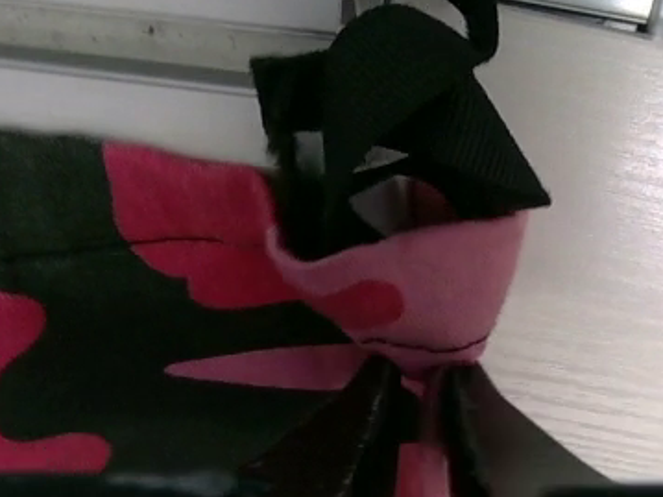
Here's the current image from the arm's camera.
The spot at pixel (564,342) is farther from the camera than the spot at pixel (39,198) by 2.0 centimeters.
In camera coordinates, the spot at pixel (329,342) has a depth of 13.9 centimeters.
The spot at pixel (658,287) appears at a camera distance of 14.6 centimeters.
